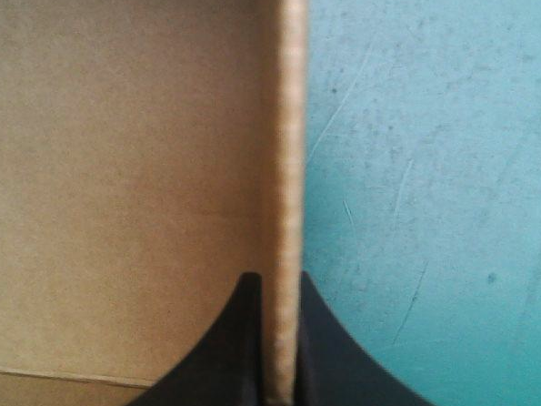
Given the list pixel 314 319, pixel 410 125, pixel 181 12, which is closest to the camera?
pixel 314 319

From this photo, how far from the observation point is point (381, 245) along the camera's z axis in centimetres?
21.6

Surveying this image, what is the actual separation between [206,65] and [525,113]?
0.478 ft

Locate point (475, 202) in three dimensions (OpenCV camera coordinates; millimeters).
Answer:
(95, 0, 212)

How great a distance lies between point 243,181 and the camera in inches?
6.64

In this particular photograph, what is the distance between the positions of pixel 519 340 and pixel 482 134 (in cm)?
10.2

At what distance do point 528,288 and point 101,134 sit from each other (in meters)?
0.203

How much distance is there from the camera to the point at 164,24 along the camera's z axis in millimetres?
159

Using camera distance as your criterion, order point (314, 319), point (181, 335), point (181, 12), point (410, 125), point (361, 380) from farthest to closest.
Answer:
point (410, 125) > point (181, 335) > point (181, 12) > point (314, 319) > point (361, 380)

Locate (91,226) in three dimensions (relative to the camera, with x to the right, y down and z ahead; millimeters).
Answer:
(-70, 9, 176)

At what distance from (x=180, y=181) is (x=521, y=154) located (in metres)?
0.154

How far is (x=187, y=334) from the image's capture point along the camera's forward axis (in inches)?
7.21

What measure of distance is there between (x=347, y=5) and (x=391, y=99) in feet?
0.153

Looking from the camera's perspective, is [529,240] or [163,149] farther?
[529,240]

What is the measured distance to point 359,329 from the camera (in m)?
0.223

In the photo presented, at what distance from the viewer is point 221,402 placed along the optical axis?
65 mm

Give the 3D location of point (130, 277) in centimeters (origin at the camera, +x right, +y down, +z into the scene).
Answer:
(-5.6, 2.9, 18.0)

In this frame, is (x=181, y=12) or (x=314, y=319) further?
(x=181, y=12)

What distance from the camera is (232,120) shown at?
164mm

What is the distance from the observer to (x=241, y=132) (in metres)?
0.165

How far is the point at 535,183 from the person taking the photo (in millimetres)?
209

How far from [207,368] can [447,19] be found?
0.187 metres

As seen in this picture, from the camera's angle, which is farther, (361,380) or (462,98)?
(462,98)
